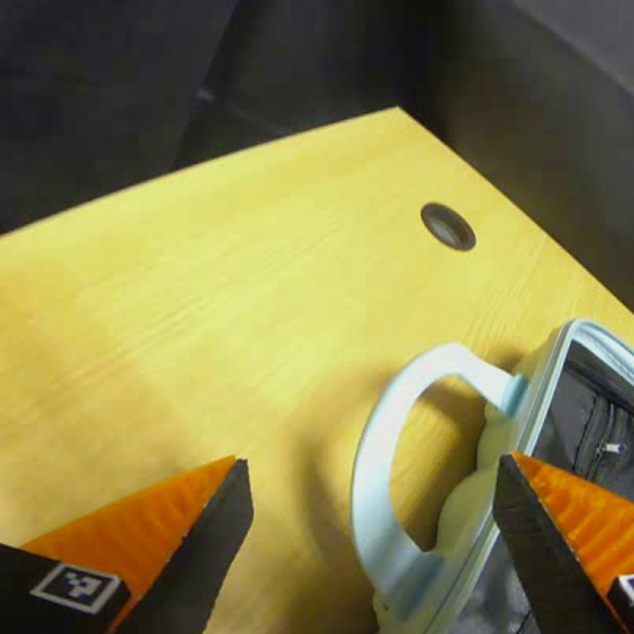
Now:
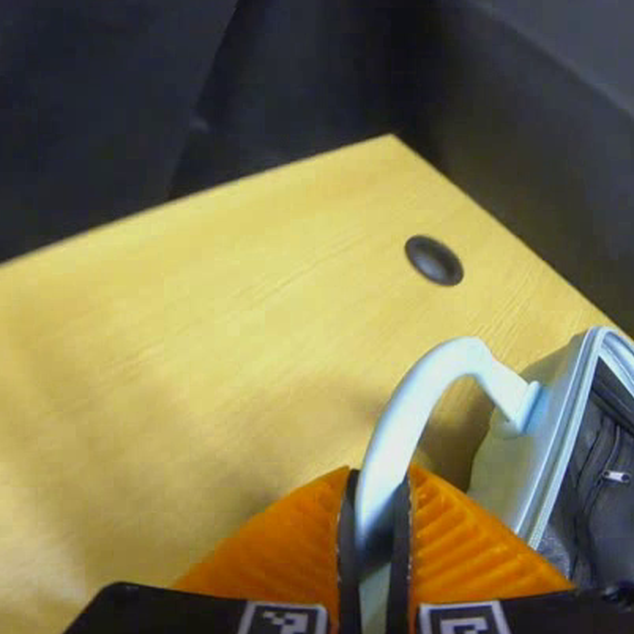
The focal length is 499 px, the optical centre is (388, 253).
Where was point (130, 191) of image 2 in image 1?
[133, 164]
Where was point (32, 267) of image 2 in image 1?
[66, 226]
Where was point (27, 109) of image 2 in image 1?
[33, 80]
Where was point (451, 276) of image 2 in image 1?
[464, 242]
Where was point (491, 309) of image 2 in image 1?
[501, 275]
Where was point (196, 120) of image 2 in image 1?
[202, 93]
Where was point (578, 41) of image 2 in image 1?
[584, 25]
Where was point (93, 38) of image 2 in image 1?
[104, 9]
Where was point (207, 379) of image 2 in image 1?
[249, 336]
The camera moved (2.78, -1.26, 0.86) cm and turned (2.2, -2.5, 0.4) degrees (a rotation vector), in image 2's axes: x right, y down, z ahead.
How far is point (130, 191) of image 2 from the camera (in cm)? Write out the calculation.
Match in image 1: (133, 164)
Lens distortion: too large to triangulate
Depth ≈ 51.6 cm
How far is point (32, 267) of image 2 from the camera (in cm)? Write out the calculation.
Match in image 1: (66, 226)
Lens distortion: too large to triangulate
Depth ≈ 18.5 cm
